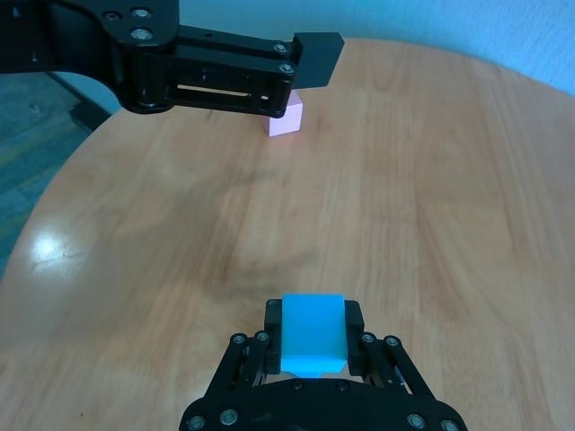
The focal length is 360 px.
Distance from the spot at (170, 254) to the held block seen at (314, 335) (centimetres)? 13.3
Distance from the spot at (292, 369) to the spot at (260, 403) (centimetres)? 5.8
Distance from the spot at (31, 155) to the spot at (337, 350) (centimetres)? 148.1
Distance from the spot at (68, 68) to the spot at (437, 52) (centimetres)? 43.4
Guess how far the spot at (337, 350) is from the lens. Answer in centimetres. 15.1
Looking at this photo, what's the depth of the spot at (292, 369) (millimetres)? 155
